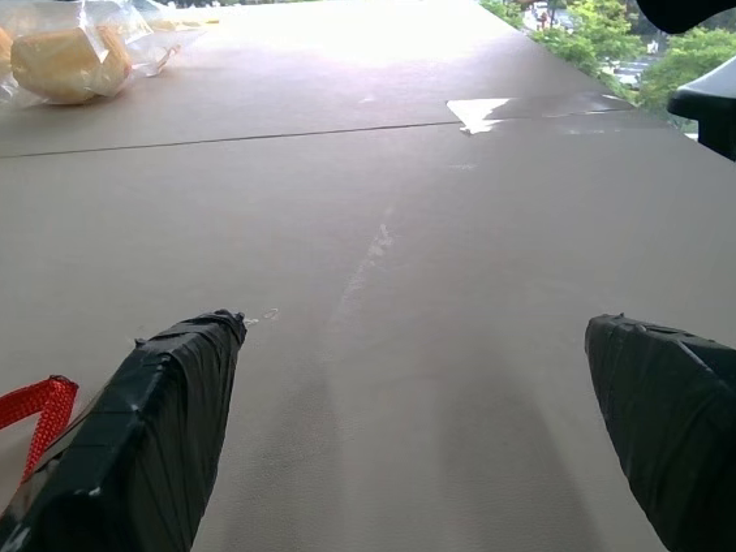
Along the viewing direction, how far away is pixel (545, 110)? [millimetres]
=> about 331 mm
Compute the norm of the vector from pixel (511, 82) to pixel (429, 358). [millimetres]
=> about 297 mm
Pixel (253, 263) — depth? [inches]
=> about 7.9 in
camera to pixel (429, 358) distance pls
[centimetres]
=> about 15.4 cm
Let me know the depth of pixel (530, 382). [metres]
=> about 0.145 m
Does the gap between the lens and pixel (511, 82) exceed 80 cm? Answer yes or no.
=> no
